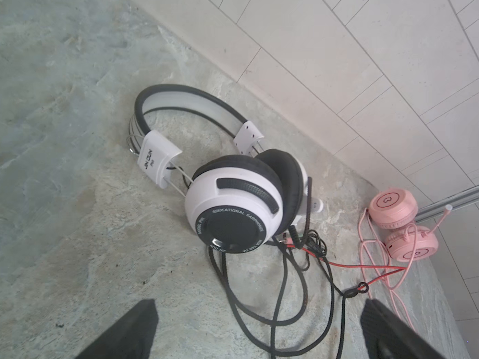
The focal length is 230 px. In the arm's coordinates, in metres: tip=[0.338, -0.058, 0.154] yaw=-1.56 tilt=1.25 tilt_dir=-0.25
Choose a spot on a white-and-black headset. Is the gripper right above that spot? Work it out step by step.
White-and-black headset: pixel (246, 195)
Spot straight below the gripper: (142, 349)
Offset right in the image ≈ 0.028 m
Offset up in the image ≈ 0.097 m
Image right, in the arm's axes = (cos(yaw), sin(yaw)) = (cos(-1.56), sin(-1.56)) = (0.011, -1.000)
Image up, in the arm's axes = (-sin(yaw), cos(yaw)) = (1.000, 0.011)
Move = offset right × image right + offset up × image up = 0.028 × (0.011, -1.000) + 0.097 × (1.000, 0.011) = (0.097, -0.027) m
Goal = tip + move = (0.338, -0.058) + (0.097, -0.027) = (0.435, -0.085) m
Length of the move = √(0.097² + (-0.027)²) = 0.101 m
Lined up (within 0.02 m)? 0.101 ≥ 0.02, so no
